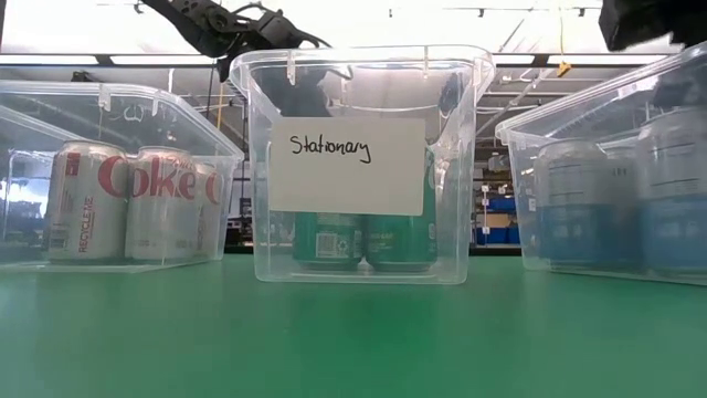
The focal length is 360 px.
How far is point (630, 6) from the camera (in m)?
0.27
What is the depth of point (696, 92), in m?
0.32
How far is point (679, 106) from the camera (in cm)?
33.4
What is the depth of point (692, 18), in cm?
27.3
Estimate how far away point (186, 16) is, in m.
0.51
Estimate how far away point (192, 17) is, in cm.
51.0
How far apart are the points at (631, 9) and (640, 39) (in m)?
0.05
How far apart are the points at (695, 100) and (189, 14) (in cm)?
59.6
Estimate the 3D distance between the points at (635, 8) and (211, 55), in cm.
53.7
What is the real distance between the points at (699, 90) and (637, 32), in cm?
8.5
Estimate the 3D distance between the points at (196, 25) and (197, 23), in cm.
0.4
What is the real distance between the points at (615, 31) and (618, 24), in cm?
0.8
